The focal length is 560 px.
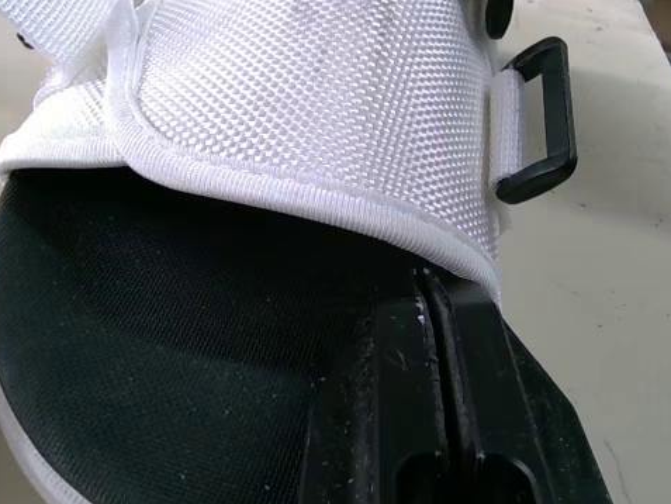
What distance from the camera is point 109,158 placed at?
0.311 ft

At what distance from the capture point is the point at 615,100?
0.748 ft

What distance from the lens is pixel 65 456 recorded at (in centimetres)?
8.6

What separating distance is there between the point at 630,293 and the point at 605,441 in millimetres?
49

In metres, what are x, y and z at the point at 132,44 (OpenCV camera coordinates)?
(-0.038, -0.039, 0.105)

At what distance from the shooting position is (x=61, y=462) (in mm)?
86

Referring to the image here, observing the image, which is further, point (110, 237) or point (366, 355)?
point (110, 237)

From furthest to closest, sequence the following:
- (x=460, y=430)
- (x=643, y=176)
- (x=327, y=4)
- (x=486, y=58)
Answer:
(x=643, y=176), (x=486, y=58), (x=327, y=4), (x=460, y=430)

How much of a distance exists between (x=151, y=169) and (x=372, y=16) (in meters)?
0.04

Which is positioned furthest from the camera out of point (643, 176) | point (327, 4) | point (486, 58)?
point (643, 176)

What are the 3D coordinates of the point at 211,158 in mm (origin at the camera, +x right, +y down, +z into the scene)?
(-18, -14, 83)

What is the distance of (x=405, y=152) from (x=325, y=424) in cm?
4.6

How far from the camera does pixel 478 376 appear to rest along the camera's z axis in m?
0.06

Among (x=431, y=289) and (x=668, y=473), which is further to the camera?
(x=668, y=473)

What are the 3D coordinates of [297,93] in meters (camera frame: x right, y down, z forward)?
(-0.006, -0.025, 0.087)

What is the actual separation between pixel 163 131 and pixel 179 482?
53 mm

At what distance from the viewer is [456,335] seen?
0.219ft

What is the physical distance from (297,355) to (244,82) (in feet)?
0.15

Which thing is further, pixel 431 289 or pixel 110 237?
pixel 110 237

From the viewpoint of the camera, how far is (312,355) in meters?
0.10

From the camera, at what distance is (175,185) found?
83 mm

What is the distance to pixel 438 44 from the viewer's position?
0.11 meters

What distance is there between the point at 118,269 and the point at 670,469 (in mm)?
124
